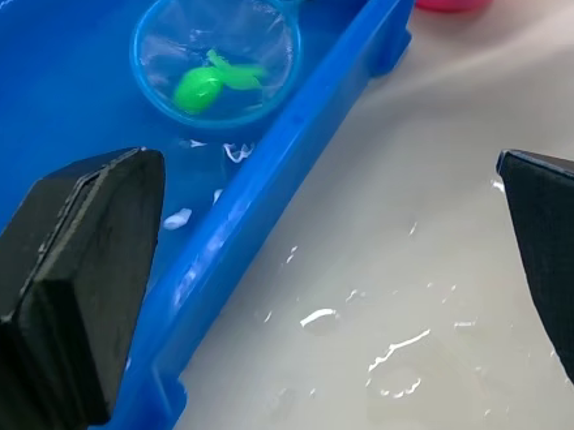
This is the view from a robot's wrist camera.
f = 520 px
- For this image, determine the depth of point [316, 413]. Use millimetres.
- ~204 mm
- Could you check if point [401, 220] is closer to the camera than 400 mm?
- Yes
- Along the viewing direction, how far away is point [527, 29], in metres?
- ~0.340 m
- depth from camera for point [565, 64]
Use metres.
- ~0.327 m
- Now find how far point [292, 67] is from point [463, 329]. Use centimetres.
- ~14.1 cm
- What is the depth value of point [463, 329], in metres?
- ~0.228 m
